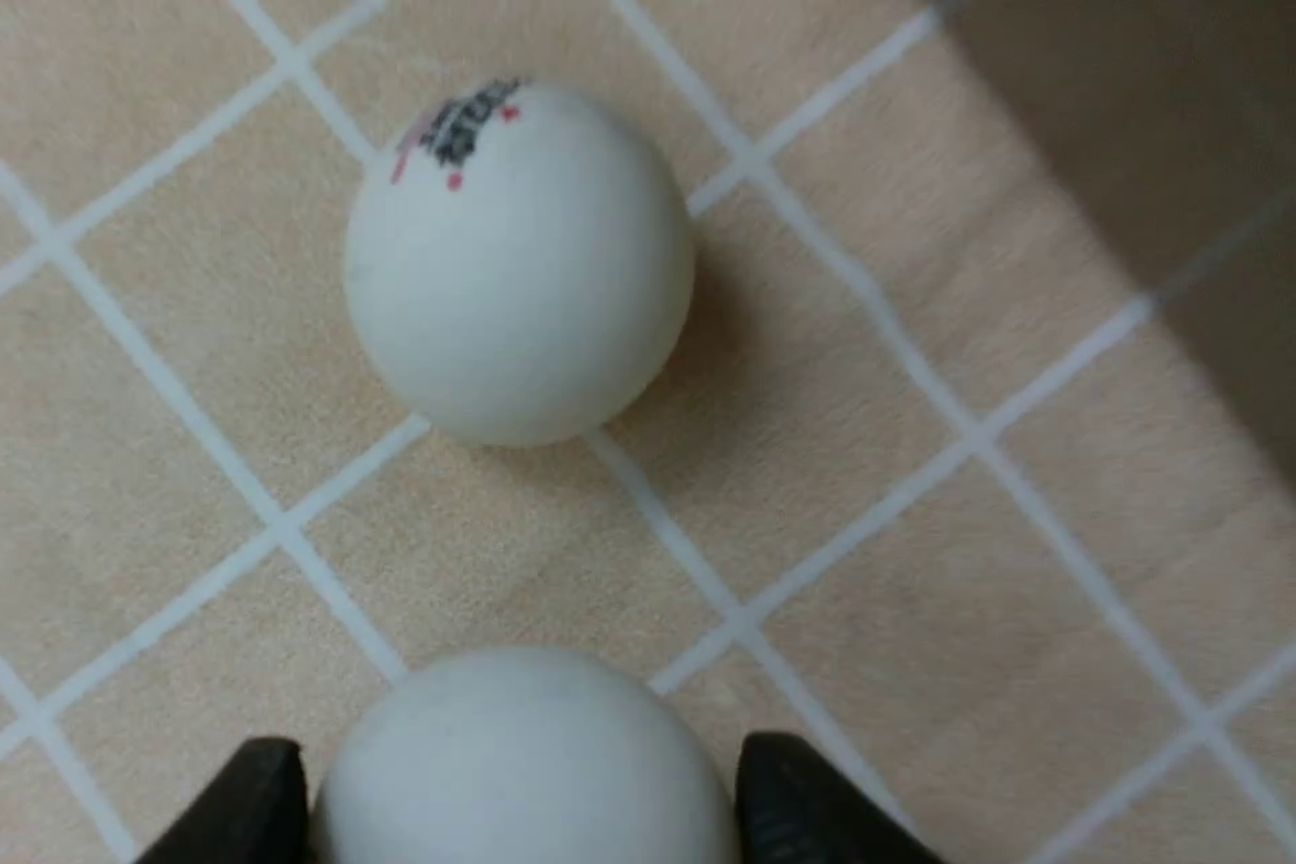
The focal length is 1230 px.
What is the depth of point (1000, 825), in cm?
16.0
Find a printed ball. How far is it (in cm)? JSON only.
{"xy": [520, 262], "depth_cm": 12.5}
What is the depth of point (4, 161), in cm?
16.6
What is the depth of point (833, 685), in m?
0.161
